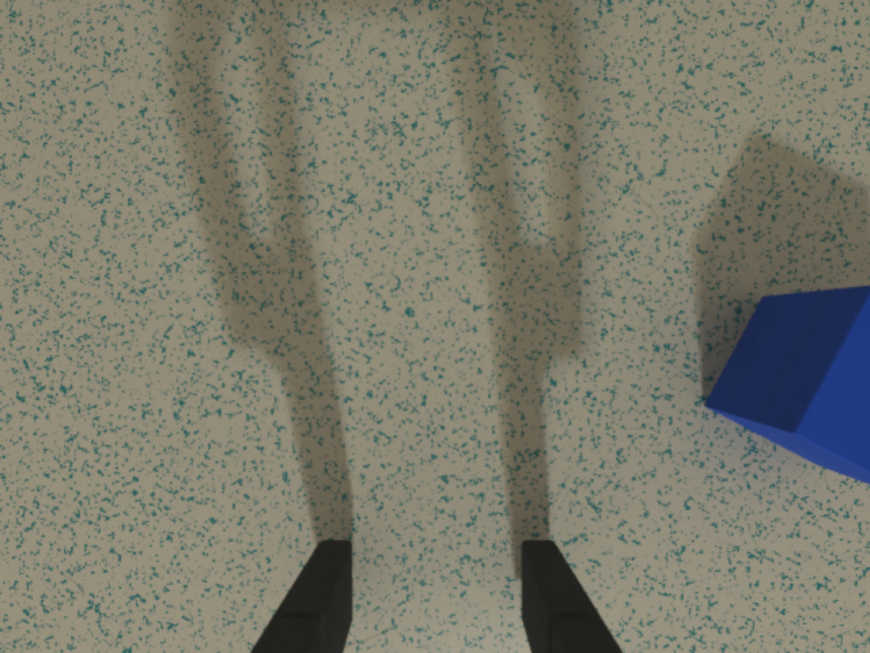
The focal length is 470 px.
Camera view: the block seen at (805, 377) left or right of the gripper?
Hmm, right.
For alignment with the spot at (174, 14), how much vertical motion in the tool frame does the gripper need?
The spot at (174, 14) is 16.2 cm up.
the spot at (714, 18) less than 10 cm from the end effector fingertips
Return a boolean.
false
